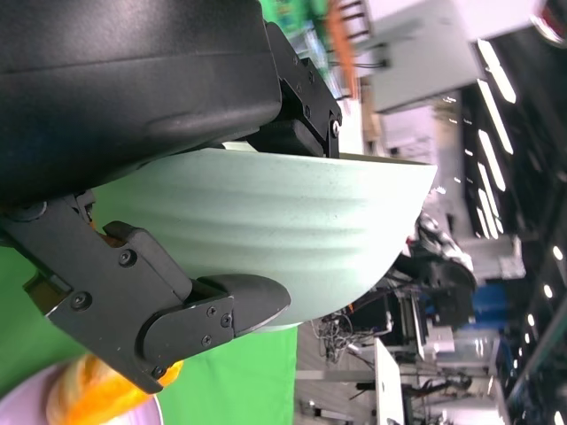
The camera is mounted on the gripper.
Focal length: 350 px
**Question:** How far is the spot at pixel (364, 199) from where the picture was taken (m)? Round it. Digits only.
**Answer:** 0.14

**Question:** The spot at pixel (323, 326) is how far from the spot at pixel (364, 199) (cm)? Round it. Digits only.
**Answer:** 308

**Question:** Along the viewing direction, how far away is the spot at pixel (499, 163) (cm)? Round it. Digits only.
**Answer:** 508

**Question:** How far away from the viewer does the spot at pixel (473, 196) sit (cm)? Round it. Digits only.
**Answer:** 526

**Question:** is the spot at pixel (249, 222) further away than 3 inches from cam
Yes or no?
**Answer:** Yes

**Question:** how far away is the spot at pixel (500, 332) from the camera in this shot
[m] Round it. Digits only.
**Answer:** 5.15

